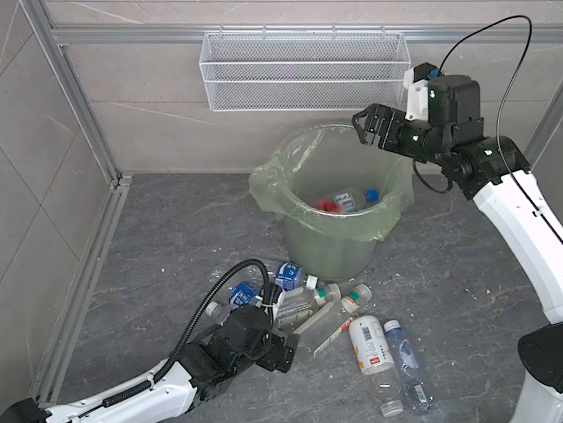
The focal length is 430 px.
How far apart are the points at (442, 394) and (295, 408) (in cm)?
29.4
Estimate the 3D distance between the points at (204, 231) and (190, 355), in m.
0.515
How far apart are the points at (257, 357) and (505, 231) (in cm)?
41.1
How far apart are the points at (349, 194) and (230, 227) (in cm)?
34.0
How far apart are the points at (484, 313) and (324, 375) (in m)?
0.389
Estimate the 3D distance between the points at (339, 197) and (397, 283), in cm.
25.2
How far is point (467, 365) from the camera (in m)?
0.888
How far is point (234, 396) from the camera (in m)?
0.847
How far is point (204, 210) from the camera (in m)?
1.152
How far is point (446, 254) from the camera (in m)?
1.053
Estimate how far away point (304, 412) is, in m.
0.831
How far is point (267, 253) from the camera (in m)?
1.063
